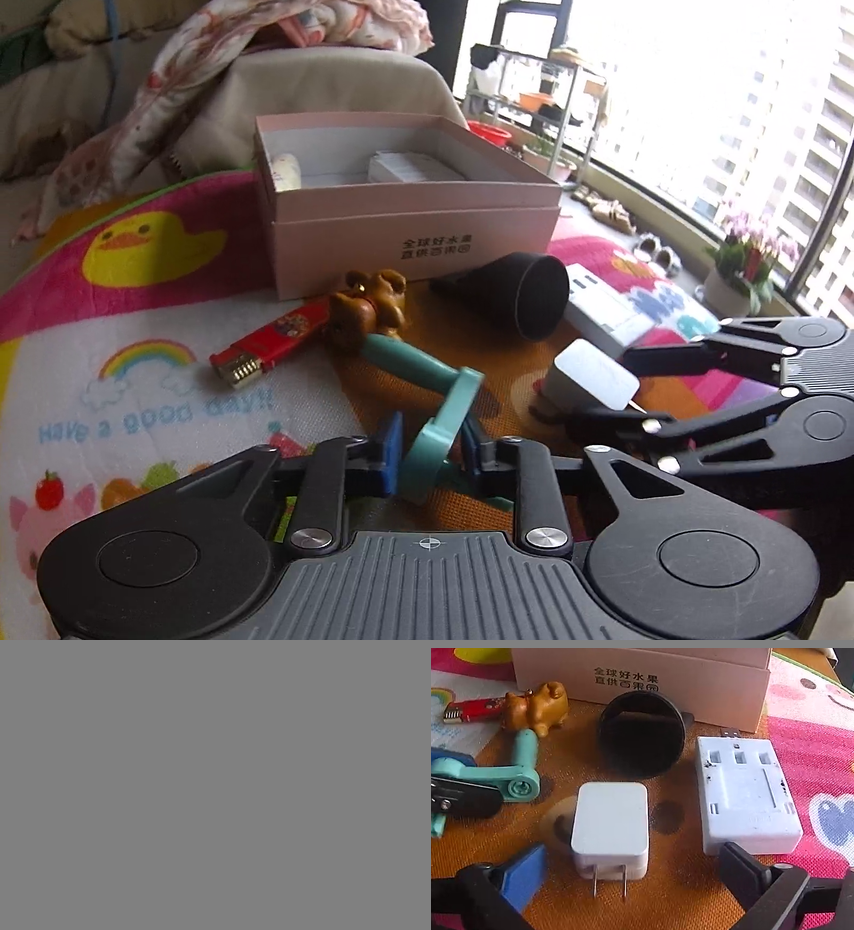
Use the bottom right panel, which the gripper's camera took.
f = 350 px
Determine whether the white plug charger @ (x=611, y=829) is wider than 20 mm.
yes

Which is farther from the spot the photo was taken from, the white plug charger @ (x=611, y=829) or the pink box @ (x=640, y=670)?
pink box

